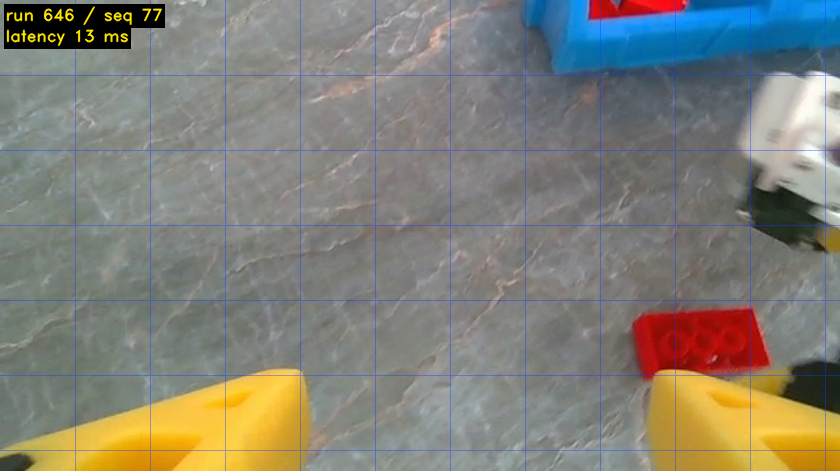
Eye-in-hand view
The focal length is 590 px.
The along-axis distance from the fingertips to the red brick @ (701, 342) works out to 0.174 metres.
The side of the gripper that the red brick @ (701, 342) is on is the right.
